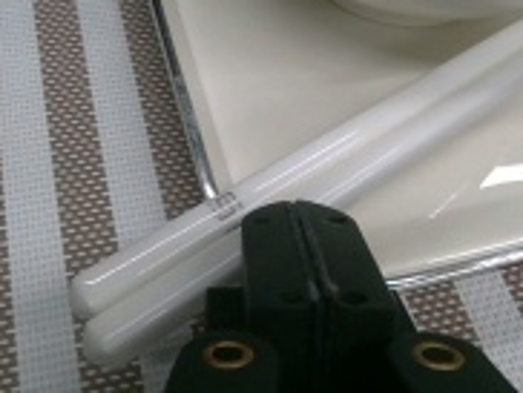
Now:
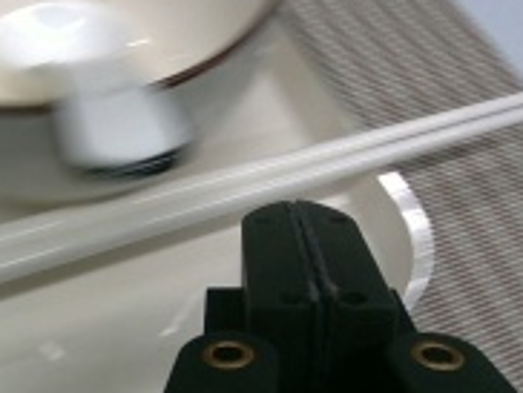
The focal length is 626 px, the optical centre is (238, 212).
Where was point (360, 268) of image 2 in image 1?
on the gripper
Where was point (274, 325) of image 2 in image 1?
on the gripper
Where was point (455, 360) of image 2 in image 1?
on the gripper
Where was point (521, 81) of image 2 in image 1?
out of view
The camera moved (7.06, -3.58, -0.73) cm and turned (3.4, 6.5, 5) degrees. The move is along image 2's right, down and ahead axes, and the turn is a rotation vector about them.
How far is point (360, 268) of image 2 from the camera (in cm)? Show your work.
Same point in image 1: it moves with the camera, so can't triangulate
Depth by eye ≈ 8.4 cm
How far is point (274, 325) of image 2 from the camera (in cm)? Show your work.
Same point in image 1: it moves with the camera, so can't triangulate
Depth by eye ≈ 7.7 cm
